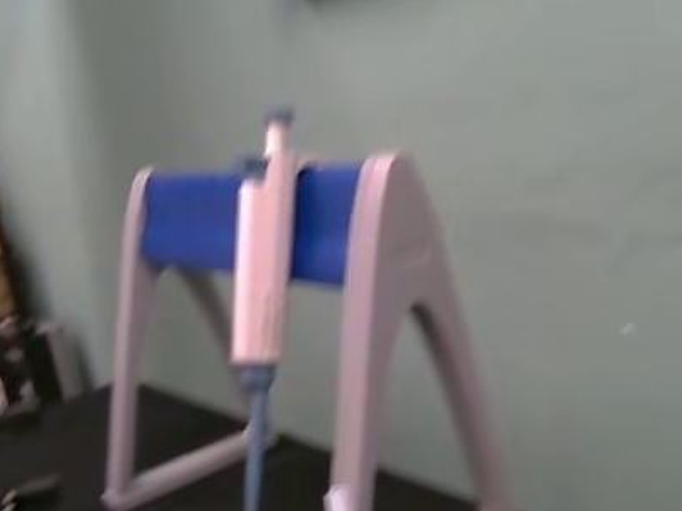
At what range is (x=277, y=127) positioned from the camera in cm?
39.3

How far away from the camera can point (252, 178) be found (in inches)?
15.11

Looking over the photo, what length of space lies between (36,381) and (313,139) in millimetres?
710

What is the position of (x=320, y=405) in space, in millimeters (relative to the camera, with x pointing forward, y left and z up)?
(1037, 32, -234)

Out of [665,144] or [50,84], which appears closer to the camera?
[665,144]

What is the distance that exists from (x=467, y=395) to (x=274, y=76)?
0.682 meters

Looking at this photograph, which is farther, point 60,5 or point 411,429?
point 60,5

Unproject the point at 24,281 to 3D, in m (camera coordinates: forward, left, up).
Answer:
(1.843, 0.841, -0.071)

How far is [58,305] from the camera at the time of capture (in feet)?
5.648

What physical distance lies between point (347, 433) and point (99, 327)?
1.355m

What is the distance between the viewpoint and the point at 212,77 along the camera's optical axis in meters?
1.071

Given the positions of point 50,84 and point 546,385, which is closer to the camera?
point 546,385

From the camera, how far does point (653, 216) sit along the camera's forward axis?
0.631 metres

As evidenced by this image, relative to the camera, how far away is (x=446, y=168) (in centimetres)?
79.1

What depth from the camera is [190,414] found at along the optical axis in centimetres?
75.2

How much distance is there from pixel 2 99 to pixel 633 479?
5.241 ft

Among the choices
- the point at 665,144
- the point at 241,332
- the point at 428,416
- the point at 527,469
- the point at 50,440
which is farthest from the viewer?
the point at 428,416

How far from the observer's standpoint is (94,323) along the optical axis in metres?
1.590

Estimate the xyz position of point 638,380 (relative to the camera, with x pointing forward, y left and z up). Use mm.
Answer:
(672, -309, -129)

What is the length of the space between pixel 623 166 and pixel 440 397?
0.373 metres

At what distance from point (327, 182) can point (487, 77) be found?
1.355ft

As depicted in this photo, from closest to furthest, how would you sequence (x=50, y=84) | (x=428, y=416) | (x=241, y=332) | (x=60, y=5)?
(x=241, y=332) < (x=428, y=416) < (x=60, y=5) < (x=50, y=84)

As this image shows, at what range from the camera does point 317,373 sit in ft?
3.359
